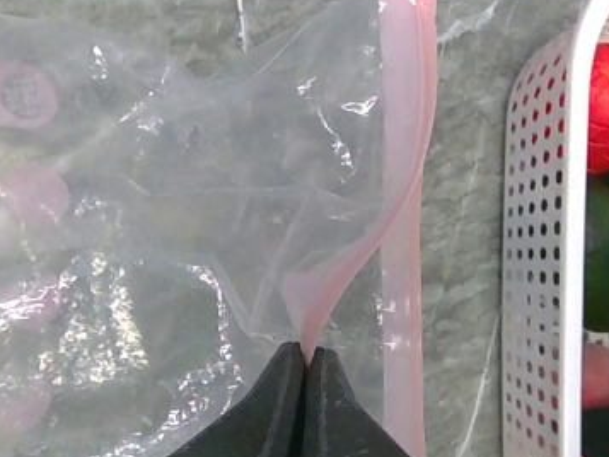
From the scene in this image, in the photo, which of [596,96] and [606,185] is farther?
[606,185]

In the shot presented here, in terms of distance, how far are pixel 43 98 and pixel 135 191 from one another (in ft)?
0.177

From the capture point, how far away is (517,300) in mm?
341

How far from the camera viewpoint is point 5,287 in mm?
288

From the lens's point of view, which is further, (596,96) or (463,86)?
(463,86)

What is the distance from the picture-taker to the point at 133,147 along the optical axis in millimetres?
306

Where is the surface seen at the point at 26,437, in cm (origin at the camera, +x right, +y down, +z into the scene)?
(-12.1, 9.1, 28.9)

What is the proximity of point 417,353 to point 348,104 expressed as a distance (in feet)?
0.439

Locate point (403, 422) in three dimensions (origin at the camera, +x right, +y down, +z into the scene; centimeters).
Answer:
(5.3, 10.3, 34.7)

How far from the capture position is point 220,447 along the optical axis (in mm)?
87

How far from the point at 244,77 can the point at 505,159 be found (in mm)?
147

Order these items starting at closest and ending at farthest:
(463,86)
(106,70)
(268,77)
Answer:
(106,70) < (268,77) < (463,86)

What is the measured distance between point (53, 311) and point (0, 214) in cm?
4.6

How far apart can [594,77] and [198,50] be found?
0.184 m

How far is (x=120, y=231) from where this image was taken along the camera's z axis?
303mm

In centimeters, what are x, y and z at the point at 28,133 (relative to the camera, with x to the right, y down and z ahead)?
(-11.7, -4.0, 29.2)

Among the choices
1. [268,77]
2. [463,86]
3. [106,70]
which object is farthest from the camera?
[463,86]

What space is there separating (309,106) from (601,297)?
0.574 feet

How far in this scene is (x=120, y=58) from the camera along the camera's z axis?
12.01 inches

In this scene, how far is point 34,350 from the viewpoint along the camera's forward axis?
29.1 centimetres

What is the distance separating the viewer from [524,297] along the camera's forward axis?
0.332 m

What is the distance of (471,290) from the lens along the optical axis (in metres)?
0.362
